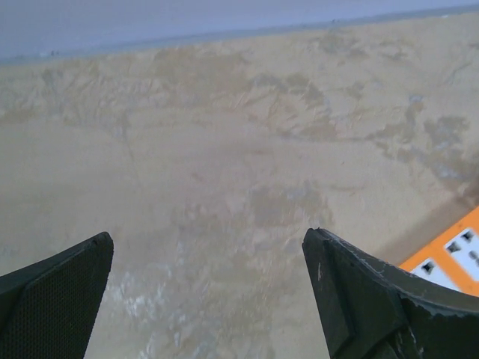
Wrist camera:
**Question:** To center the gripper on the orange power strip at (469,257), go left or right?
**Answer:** Right.

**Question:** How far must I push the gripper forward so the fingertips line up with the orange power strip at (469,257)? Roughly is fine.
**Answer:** Roughly 4 centimetres.

